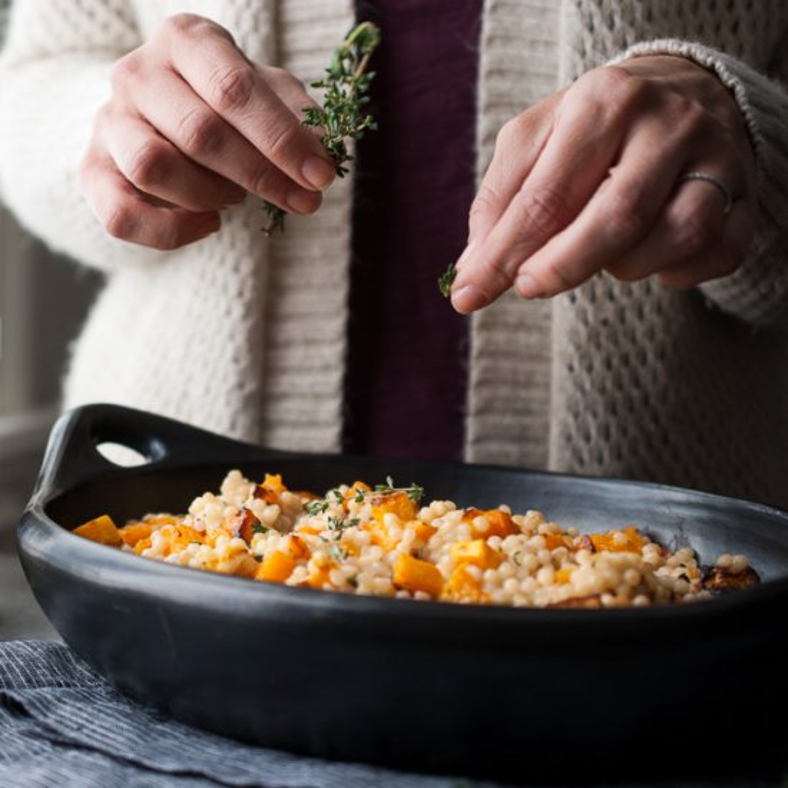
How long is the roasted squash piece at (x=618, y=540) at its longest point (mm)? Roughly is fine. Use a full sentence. Lengthwise, the roasted squash piece at (x=618, y=540) comes in at around 19 mm.
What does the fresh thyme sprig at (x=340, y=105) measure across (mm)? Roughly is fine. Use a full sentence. Edge to edge, the fresh thyme sprig at (x=340, y=105) spans 31 mm.
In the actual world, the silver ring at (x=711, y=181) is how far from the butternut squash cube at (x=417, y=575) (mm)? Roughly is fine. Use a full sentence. Measured in 3D, the distance from the silver ring at (x=711, y=181) to the butternut squash cube at (x=417, y=575) is 184 mm.
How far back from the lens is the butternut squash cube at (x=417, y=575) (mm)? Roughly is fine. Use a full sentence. The camera sees the butternut squash cube at (x=417, y=575) at a depth of 580 mm.
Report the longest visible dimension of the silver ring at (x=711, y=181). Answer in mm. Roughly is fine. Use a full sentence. The physical length of the silver ring at (x=711, y=181) comes to roughly 20 mm.
